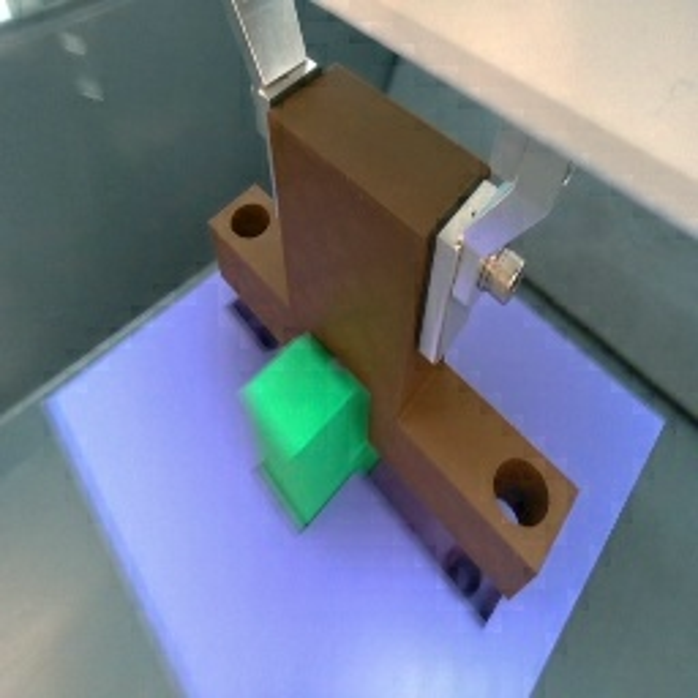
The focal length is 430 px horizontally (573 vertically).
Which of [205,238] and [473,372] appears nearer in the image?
[473,372]

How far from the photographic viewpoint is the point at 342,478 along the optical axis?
0.639 feet

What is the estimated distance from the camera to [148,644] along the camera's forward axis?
215 millimetres

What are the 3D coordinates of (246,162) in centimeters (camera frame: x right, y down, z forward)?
(-7.5, -11.1, 33.6)

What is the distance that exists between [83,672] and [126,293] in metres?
0.180

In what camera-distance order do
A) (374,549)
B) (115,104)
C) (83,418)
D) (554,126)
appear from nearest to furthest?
(554,126) < (374,549) < (83,418) < (115,104)

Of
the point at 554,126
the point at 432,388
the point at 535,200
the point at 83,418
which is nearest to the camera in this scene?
the point at 554,126

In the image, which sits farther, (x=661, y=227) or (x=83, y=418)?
(x=661, y=227)

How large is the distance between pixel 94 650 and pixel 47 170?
204mm

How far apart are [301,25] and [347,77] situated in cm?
23.0

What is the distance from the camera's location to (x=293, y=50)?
132mm

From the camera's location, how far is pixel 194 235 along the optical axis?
326 mm

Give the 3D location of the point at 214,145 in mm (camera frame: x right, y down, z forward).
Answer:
(-94, -113, 314)

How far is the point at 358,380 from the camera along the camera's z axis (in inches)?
6.47

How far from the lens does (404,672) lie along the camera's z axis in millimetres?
166

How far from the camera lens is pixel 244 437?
21.2 cm

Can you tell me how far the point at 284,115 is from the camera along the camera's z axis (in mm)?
123

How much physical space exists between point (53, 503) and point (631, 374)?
15.11 inches

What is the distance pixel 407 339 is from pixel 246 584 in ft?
0.367

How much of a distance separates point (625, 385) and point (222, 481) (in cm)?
27.7

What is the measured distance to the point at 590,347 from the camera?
31.2cm

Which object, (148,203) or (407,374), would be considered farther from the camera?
(148,203)

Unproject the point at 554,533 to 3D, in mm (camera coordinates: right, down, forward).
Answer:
(71, 46, 140)
